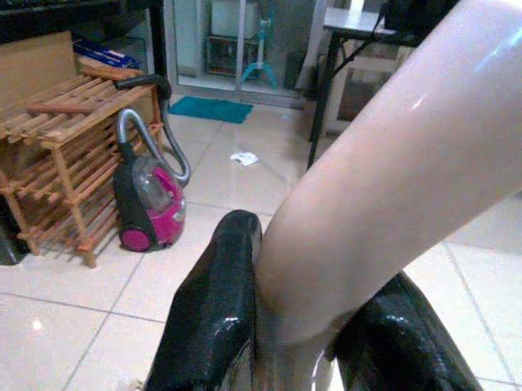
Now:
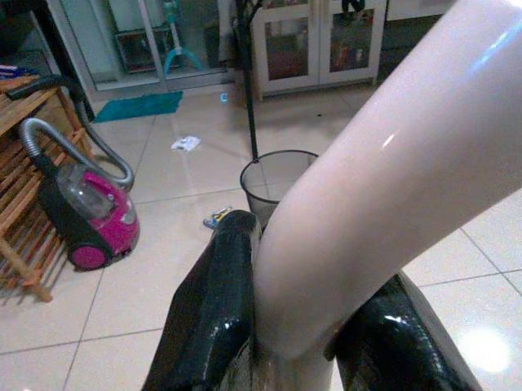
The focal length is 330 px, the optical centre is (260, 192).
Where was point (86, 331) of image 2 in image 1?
[116, 305]
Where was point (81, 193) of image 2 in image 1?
[147, 182]
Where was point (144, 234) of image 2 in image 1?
[185, 232]
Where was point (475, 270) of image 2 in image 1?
[484, 373]
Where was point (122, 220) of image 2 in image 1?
[174, 217]
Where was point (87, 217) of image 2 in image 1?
[147, 207]
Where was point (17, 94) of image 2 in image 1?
[123, 86]
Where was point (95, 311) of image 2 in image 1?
[128, 289]
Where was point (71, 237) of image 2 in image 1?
[127, 218]
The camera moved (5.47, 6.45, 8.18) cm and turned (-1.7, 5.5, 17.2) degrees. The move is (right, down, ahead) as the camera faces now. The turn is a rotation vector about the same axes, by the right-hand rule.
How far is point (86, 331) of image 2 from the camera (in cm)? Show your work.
In image 1: (116, 305)
Lens distortion: small
With the camera's turn undone = (116, 305) rotated by (1.7, -5.5, -17.2) degrees = (120, 342)
Parallax in x = 120 - 86 = 34 px
Pixels from centre = 120 - 260 = -140 px
Depth = (focal length × move right - pixels from centre × move ahead) / parallax = (330 × 5.47 - (-140) × 8.18) / 34 = (1805.1 - (-1145.2)) / 34 = 2950.3 / 34 = 86.8 cm
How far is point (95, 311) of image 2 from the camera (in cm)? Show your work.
In image 1: (128, 289)
Lens distortion: small
With the camera's turn undone = (128, 289) rotated by (1.7, -5.5, -17.2) degrees = (127, 323)
Parallax in x = 127 - 95 = 32 px
Pixels from centre = 127 - 260 = -133 px
Depth = (focal length × move right - pixels from centre × move ahead) / parallax = (330 × 5.47 - (-133) × 8.18) / 32 = (1805.1 - (-1087.94)) / 32 = 2893.04 / 32 = 90.4 cm
